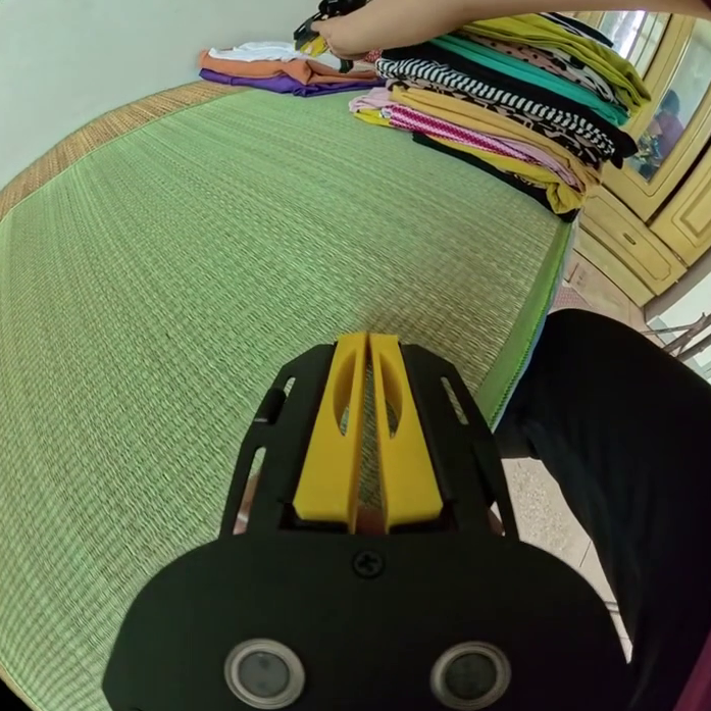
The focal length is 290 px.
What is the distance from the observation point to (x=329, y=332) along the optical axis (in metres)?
0.217

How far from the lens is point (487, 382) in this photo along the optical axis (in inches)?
8.01

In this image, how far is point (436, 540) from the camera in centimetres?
5.1

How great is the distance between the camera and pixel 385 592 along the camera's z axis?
0.043 m

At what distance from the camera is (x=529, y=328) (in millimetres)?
241

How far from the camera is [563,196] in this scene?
0.316 m

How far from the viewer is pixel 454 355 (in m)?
0.210
